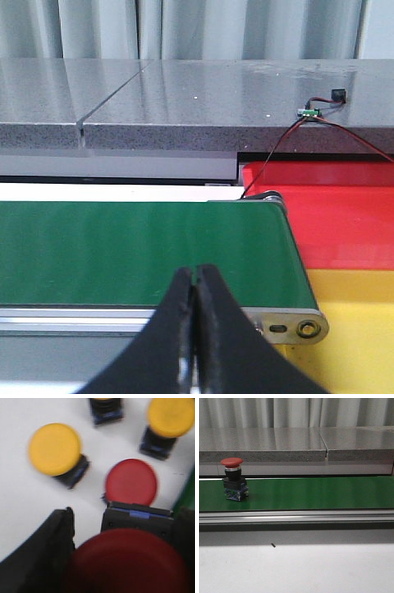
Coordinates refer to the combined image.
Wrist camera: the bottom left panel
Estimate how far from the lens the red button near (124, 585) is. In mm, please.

Around 100 millimeters.

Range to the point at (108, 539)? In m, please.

The depth is 0.104 meters.

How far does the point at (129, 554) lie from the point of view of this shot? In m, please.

About 0.101 meters from the camera.

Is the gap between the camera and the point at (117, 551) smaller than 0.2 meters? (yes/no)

yes

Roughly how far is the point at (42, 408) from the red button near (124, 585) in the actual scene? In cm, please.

Close to 25.7 centimeters.

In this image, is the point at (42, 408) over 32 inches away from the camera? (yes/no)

no

